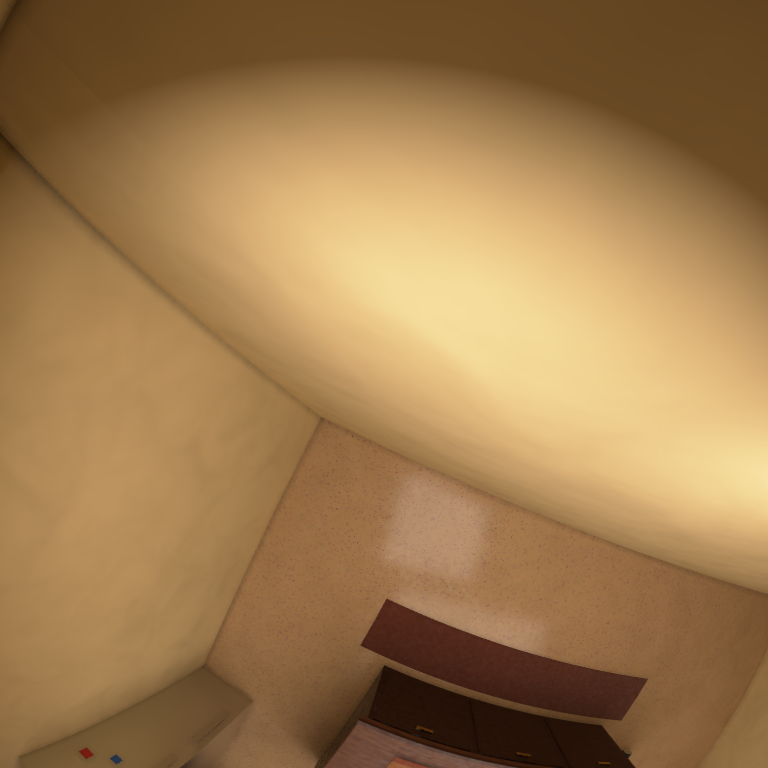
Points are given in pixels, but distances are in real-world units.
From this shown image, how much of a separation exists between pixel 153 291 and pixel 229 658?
324.9 cm

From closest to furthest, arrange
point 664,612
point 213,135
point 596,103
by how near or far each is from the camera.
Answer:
point 596,103, point 213,135, point 664,612

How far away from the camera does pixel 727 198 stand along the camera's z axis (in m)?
0.11

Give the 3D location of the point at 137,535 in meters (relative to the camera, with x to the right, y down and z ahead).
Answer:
(-1.187, 0.730, 1.316)

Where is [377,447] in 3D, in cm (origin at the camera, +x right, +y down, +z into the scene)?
(-5.3, 51.8, 286.9)

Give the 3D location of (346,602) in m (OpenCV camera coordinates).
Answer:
(-0.304, 1.772, 2.499)

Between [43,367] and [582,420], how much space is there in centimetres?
134.9

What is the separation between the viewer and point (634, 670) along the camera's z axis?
1888 millimetres

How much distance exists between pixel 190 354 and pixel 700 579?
4345 mm

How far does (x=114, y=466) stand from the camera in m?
1.10

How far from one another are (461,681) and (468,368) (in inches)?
117.83

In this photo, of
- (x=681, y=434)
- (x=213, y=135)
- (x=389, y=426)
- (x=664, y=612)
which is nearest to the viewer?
(x=213, y=135)

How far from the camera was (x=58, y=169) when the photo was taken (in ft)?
1.40

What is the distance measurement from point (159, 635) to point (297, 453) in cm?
182.7

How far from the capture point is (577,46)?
92 mm

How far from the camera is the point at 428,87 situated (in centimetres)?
15.3

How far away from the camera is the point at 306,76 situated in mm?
170

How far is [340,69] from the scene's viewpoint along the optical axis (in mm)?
158

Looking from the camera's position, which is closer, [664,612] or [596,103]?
[596,103]

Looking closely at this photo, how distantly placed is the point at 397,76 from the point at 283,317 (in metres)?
0.62

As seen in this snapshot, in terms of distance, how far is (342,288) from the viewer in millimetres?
470

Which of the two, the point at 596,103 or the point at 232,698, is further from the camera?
the point at 232,698
